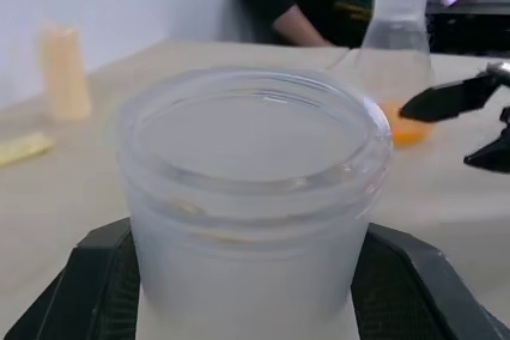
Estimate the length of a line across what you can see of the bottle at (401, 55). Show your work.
Actual size ~ 6.9 cm
Opposite edges: (358, 56), (428, 55)
Size in pixels = sqrt((428 - 358)**2 + (56 - 55)**2) = 70 px
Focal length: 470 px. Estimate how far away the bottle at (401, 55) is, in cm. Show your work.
Distance from the camera = focal length * actual size / size in pixels = 470 * 6.9 / 70 = 46.3 cm
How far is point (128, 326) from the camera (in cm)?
7.8
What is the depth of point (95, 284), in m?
0.069
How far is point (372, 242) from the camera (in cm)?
8.3
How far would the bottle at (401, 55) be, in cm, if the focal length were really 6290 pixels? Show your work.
Distance from the camera = focal length * actual size / size in pixels = 6290 * 6.9 / 70 = 620.0 cm
